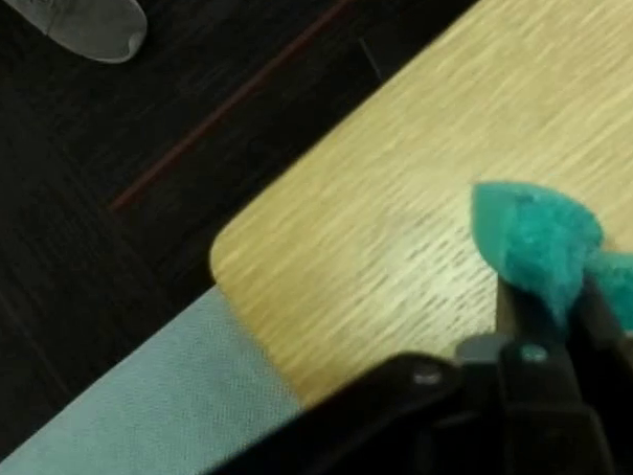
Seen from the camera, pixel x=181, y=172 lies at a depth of 101.5 centimeters.
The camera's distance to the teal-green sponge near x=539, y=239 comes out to 14.9 centimeters.
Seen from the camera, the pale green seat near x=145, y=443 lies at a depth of 50.6 centimeters.
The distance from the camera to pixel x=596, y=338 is 13.2 centimeters.
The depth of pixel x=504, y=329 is 14.7 centimeters.
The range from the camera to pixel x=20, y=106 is 109.1 centimeters.
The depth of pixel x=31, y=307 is 106.3 centimeters.
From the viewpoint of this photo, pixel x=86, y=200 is 105.3 centimeters away.
